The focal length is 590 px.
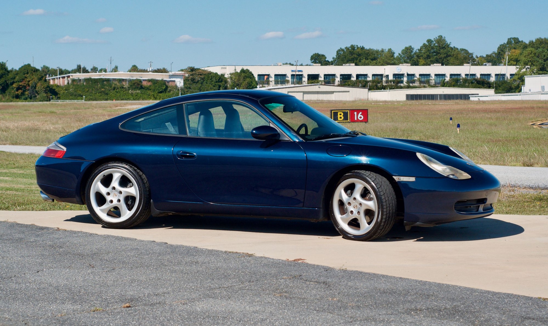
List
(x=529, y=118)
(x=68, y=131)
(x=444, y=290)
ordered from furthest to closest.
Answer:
(x=529, y=118) → (x=68, y=131) → (x=444, y=290)

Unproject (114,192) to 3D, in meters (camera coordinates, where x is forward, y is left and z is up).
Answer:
(6.30, 1.69, -0.32)

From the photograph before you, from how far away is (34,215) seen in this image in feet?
24.1

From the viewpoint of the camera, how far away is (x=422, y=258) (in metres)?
4.86

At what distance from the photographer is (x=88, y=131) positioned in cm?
662

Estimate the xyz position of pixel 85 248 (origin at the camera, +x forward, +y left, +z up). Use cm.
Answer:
(541, 172, -78)

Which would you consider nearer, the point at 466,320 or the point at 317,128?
the point at 466,320

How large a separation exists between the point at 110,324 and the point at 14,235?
10.4 ft

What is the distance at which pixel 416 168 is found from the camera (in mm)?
5355

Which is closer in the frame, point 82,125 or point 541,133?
point 541,133

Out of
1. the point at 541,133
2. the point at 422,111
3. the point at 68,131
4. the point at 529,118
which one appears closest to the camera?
the point at 541,133

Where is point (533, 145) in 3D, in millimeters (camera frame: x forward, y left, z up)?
(20125, -8803, 600)

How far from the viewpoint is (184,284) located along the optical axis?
4.15 metres

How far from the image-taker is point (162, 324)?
3332mm

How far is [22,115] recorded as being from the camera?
6253 cm

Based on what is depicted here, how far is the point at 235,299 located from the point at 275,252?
4.58ft

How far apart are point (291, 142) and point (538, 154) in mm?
12197

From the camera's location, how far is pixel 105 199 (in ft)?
21.1

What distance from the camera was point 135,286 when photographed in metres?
4.12

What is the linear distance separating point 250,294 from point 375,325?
953 mm

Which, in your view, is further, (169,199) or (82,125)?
(82,125)

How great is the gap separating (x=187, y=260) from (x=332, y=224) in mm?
2182

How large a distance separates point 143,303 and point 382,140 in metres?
3.16
